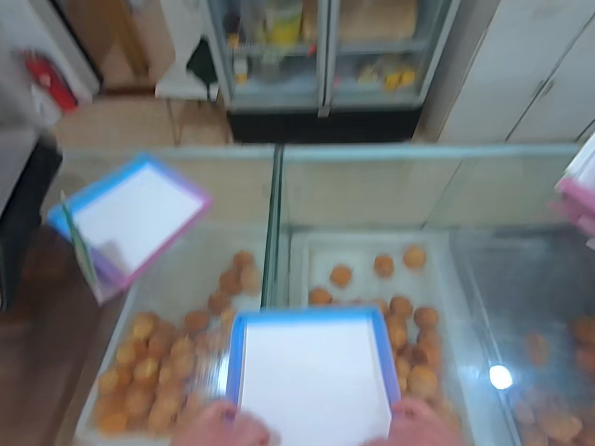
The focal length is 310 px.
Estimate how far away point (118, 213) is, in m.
0.676
